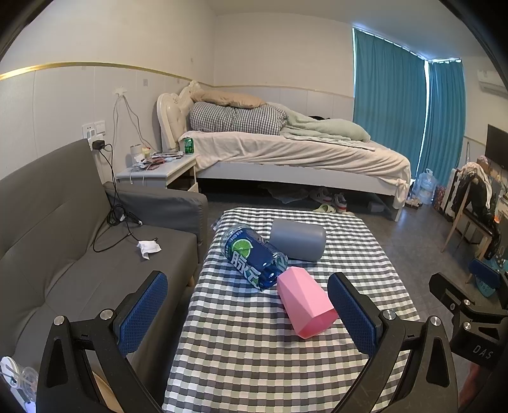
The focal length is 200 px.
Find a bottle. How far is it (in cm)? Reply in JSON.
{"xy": [251, 254], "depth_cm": 29.3}
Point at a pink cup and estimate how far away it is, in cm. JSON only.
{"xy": [311, 311], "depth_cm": 20.2}
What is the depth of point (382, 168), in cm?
124.1
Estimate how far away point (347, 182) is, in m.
1.362
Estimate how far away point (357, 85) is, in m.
2.101
